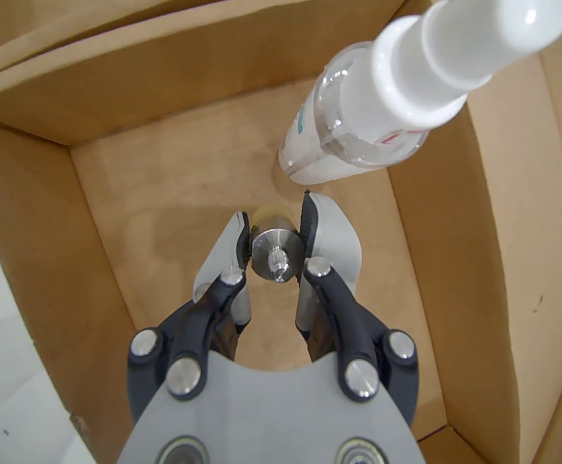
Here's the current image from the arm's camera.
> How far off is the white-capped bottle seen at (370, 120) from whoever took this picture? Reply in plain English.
Maybe 0.057 m.
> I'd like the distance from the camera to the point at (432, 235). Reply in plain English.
Approximately 0.156 m.
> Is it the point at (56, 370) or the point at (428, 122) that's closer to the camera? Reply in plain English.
The nearer one is the point at (428, 122).
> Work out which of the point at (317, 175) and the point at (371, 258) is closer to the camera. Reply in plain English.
That would be the point at (317, 175).
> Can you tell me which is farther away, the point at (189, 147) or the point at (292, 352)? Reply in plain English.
The more distant is the point at (292, 352).
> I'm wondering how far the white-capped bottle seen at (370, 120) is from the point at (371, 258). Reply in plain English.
It comes to 0.139 m.
